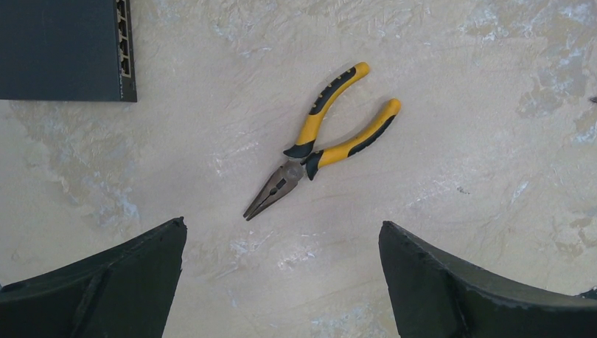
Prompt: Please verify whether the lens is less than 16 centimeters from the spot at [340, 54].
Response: No.

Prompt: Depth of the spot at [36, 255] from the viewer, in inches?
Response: 11.8 inches.

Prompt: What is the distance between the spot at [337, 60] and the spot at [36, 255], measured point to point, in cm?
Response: 33.4 centimeters.

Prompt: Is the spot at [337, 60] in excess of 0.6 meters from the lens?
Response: No.

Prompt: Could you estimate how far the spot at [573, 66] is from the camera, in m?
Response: 0.260 meters.

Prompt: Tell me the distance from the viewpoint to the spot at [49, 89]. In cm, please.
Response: 24.8 centimeters.

